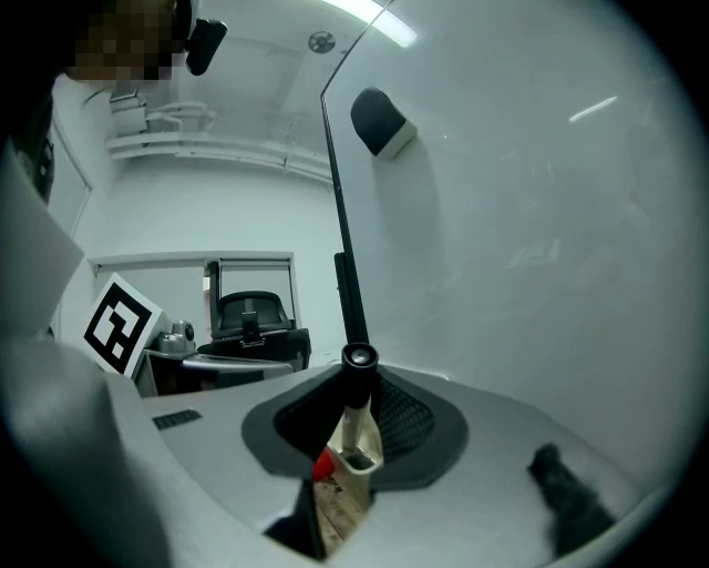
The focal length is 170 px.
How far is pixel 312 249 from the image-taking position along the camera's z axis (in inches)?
72.41

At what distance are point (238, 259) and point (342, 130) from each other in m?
1.691

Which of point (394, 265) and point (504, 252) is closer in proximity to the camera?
point (504, 252)

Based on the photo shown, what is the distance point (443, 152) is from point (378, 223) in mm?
102

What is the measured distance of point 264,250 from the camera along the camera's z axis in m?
1.536

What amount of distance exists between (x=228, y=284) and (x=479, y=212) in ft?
6.122

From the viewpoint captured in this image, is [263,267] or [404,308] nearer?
[404,308]

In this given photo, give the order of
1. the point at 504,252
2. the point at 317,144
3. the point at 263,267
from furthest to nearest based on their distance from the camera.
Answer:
the point at 317,144, the point at 263,267, the point at 504,252

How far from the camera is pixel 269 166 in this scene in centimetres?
166.6

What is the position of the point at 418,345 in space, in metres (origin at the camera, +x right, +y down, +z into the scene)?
(0.060, 0.060, 0.153)

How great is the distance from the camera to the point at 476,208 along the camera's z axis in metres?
0.100

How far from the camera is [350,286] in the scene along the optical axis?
244mm

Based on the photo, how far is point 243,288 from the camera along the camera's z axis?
1.471m

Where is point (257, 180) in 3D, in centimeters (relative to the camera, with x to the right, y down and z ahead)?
(-115.4, -120.0, 158.8)

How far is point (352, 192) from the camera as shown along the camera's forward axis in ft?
0.766

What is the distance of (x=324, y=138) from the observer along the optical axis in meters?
1.941

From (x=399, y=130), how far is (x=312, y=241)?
6.074 feet
